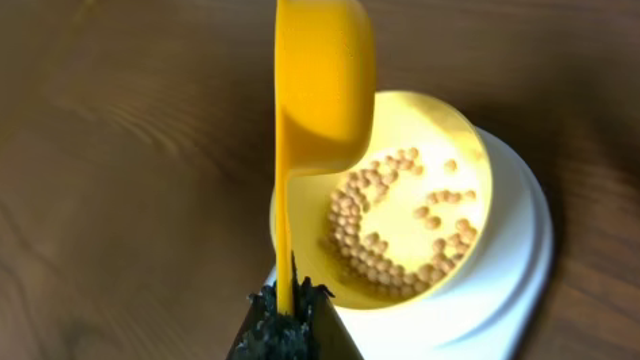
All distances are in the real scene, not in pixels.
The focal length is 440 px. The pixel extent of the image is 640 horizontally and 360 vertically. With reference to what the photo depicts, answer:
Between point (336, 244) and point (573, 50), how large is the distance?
0.641 ft

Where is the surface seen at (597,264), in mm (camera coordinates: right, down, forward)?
(142, 44, 241)

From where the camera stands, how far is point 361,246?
0.260m

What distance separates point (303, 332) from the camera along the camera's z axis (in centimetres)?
7.8

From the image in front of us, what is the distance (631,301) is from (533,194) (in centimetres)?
6.6

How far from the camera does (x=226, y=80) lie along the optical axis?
1.531 feet

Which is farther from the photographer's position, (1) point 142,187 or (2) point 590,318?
(1) point 142,187

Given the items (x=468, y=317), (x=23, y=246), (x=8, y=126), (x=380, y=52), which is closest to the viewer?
(x=468, y=317)

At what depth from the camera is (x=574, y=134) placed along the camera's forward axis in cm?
27.3

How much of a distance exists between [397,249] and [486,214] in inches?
2.71

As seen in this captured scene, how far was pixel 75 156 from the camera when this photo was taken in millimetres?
576

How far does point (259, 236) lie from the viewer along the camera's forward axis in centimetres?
35.9

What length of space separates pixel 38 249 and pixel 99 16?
1.423ft

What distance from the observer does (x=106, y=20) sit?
71.3 cm

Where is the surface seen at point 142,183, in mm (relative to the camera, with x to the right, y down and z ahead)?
(-197, 4, 470)

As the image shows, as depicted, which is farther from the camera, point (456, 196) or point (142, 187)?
point (142, 187)

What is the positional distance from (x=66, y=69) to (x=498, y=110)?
2.330ft

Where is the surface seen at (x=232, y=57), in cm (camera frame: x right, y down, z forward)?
(-9.8, -13.6, 47.9)

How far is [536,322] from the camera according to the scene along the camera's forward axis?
243mm

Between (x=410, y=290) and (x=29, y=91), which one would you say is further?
(x=29, y=91)

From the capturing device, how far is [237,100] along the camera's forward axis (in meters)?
0.445

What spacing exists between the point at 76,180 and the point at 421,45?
1.496 ft

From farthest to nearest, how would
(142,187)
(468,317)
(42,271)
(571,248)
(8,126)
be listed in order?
(8,126), (42,271), (142,187), (571,248), (468,317)
